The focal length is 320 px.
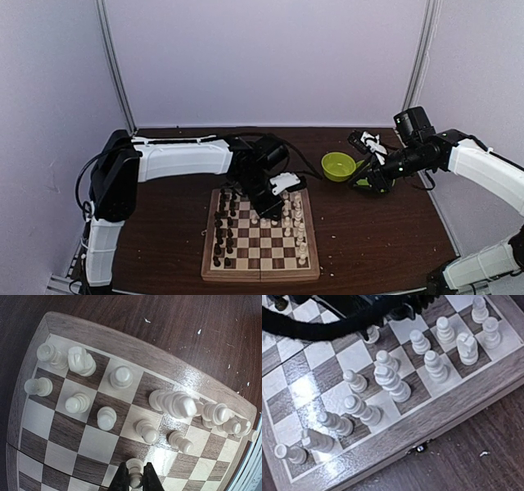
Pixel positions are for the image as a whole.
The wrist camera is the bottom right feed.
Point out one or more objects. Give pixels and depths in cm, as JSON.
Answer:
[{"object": "board", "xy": [462, 392], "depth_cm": 26.6}]

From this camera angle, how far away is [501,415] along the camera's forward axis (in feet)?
0.897

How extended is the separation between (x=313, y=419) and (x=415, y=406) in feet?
0.329

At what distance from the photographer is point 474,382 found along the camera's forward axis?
0.868 feet

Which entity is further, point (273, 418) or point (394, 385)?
point (273, 418)

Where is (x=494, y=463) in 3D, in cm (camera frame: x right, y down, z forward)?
(8.6, 6.2, 26.3)

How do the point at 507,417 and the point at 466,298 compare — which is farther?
the point at 466,298

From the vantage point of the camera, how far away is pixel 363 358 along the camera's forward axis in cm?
30.5

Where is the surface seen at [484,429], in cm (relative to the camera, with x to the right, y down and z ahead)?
(8.0, 3.3, 27.5)

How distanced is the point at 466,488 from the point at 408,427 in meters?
0.073

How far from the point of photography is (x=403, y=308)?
0.159m

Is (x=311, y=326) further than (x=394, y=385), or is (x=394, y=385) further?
(x=394, y=385)

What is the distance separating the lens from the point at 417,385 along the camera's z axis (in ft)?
0.920

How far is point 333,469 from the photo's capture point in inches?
11.04

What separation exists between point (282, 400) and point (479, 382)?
0.197 m

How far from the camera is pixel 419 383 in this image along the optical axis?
0.919 ft

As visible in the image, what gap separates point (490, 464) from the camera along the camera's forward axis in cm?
26.4

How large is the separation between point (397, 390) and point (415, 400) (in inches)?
0.80
